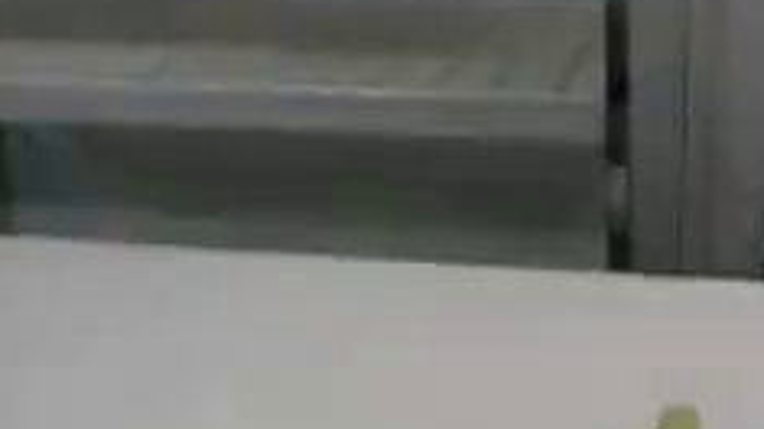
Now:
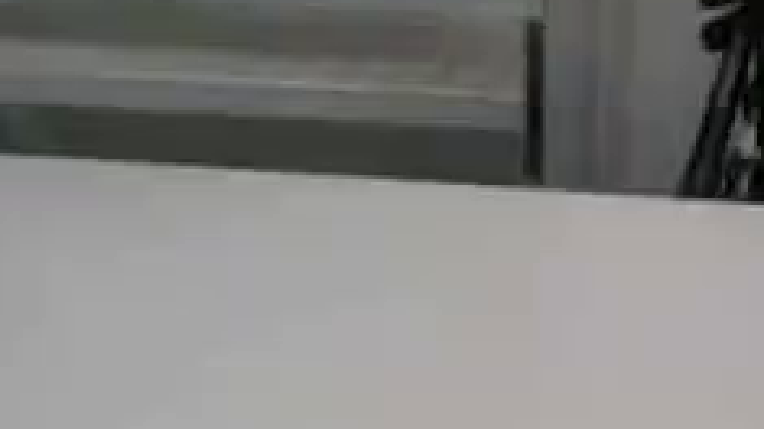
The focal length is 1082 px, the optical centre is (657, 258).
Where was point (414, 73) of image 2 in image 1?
[472, 68]
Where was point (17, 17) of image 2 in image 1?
[23, 13]
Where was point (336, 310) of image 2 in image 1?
out of view
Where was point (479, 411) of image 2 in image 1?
out of view
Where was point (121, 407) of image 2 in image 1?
out of view
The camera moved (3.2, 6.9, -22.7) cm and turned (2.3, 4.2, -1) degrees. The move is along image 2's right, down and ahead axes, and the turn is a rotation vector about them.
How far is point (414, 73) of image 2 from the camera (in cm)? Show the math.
Match in image 1: (472, 68)
Lens distortion: small
With the camera's turn undone = (472, 68) rotated by (-2.3, -4.2, 1) degrees = (394, 106)
Disparity in y = 106 - 73 = 33 px
Pixels from centre = 106 - 258 = -152 px
Depth = (focal length * move down - pixels from centre * move ahead) / disparity = (1082 * 6.9 - (-152) * (-22.7)) / 33 = (7465.8 - 3450.4) / 33 = 4015.4 / 33 = 121.7 cm
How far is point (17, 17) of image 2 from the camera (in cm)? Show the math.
Match in image 1: (23, 13)
Lens distortion: small
With the camera's turn undone = (23, 13) rotated by (-2.3, -4.2, 1) degrees = (-78, 36)
Disparity in x = -78 - 17 = -95 px
Pixels from centre = -78 - 657 = -735 px
Depth = (focal length * move right - pixels from centre * move ahead) / disparity = (1082 * 3.2 - (-735) * (-22.7)) / (-95) = (3462.4 - 16684.5) / (-95) = -13222.1 / (-95) = 139.2 cm
